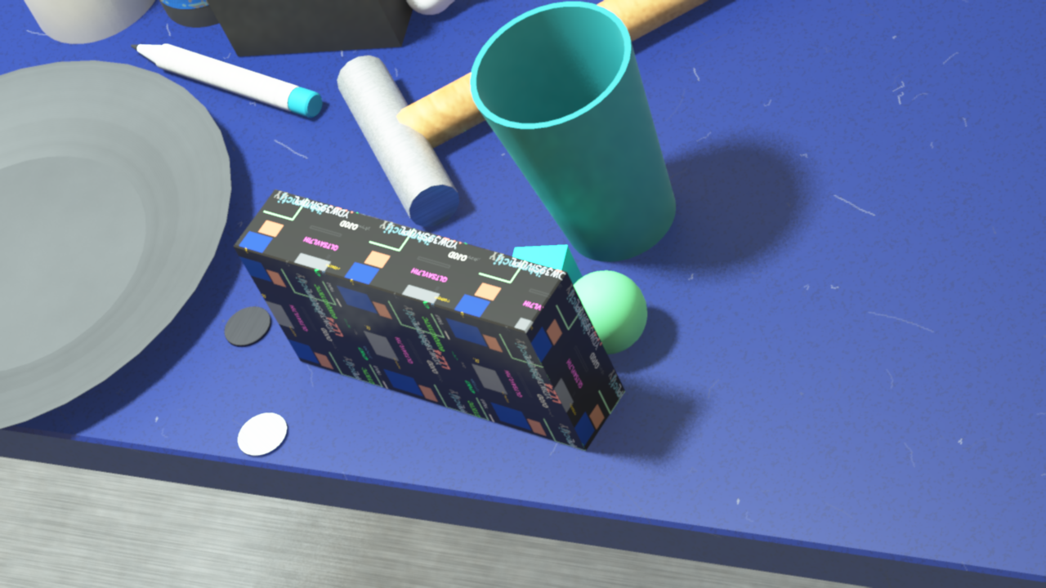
Depth-wise, the surface at (927, 439) or the marker @ (234, 78): which comes first? The surface at (927, 439) is the nearer one.
What's the depth to the coin @ (248, 327)? 192cm or so.
I want to know how far the cup @ (590, 147) is from the camera. Close to 180cm.
what is distance between the cup @ (590, 147) and the coin @ (248, 327) Around 22cm, point to point.
